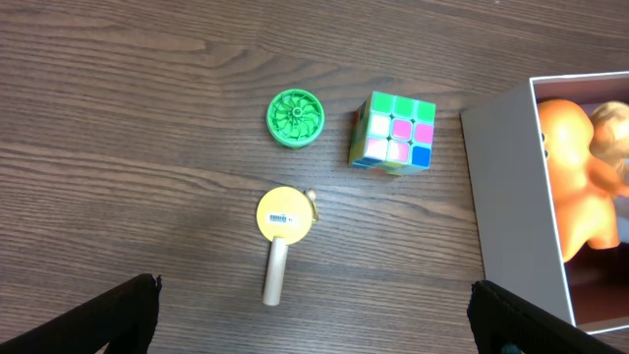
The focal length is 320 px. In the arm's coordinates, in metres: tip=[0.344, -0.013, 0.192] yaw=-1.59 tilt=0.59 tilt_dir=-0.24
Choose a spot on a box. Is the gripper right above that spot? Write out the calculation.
Box: at (503, 136)
Spot straight below the gripper: (283, 242)
Error right in the image: about 0.181 m
Error up in the image: about 0.090 m
Image right, in the arm's axes = (cos(yaw), sin(yaw)) = (cos(-1.59), sin(-1.59)) = (-0.019, -1.000)
Image up, in the arm's axes = (-sin(yaw), cos(yaw)) = (1.000, -0.019)
Move = error right * image right + error up * image up = 0.181 * (-0.019, -1.000) + 0.090 * (1.000, -0.019) = (0.087, -0.183) m
Goal = tip + move = (0.344, -0.013) + (0.087, -0.183) = (0.431, -0.196) m
Distance to move = sqrt(0.087^2 + (-0.183)^2) = 0.203 m
Lined up (within 0.02 m)? 0.203 >= 0.02, so no
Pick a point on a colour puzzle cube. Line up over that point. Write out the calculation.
Colour puzzle cube: at (394, 118)
Spot straight below the gripper: (283, 242)
Error right in the image: about 0.086 m
Error up in the image: about 0.102 m
Image right, in the arm's axes = (cos(yaw), sin(yaw)) = (cos(-1.59), sin(-1.59)) = (-0.019, -1.000)
Image up, in the arm's axes = (-sin(yaw), cos(yaw)) = (1.000, -0.019)
Move = error right * image right + error up * image up = 0.086 * (-0.019, -1.000) + 0.102 * (1.000, -0.019) = (0.100, -0.088) m
Goal = tip + move = (0.344, -0.013) + (0.100, -0.088) = (0.444, -0.101) m
Distance to move = sqrt(0.100^2 + (-0.088)^2) = 0.133 m
Lined up before moving (within 0.02 m)? 0.133 >= 0.02, so no
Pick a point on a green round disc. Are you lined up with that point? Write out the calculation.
Green round disc: at (296, 116)
Spot straight below the gripper: (283, 242)
Error right in the image: about 0.008 m
Error up in the image: about 0.108 m
Image right, in the arm's axes = (cos(yaw), sin(yaw)) = (cos(-1.59), sin(-1.59)) = (-0.019, -1.000)
Image up, in the arm's axes = (-sin(yaw), cos(yaw)) = (1.000, -0.019)
Move = error right * image right + error up * image up = 0.008 * (-0.019, -1.000) + 0.108 * (1.000, -0.019) = (0.108, -0.010) m
Goal = tip + move = (0.344, -0.013) + (0.108, -0.010) = (0.452, -0.023) m
Distance to move = sqrt(0.108^2 + (-0.010)^2) = 0.108 m
Lined up (within 0.02 m)? 0.108 >= 0.02, so no
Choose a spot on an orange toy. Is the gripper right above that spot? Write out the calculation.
Orange toy: at (586, 182)
Spot straight below the gripper: (283, 242)
Error right in the image: about 0.252 m
Error up in the image: about 0.052 m
Image right, in the arm's axes = (cos(yaw), sin(yaw)) = (cos(-1.59), sin(-1.59)) = (-0.019, -1.000)
Image up, in the arm's axes = (-sin(yaw), cos(yaw)) = (1.000, -0.019)
Move = error right * image right + error up * image up = 0.252 * (-0.019, -1.000) + 0.052 * (1.000, -0.019) = (0.047, -0.253) m
Goal = tip + move = (0.344, -0.013) + (0.047, -0.253) = (0.391, -0.266) m
Distance to move = sqrt(0.047^2 + (-0.253)^2) = 0.257 m
Lined up (within 0.02 m)? 0.257 >= 0.02, so no
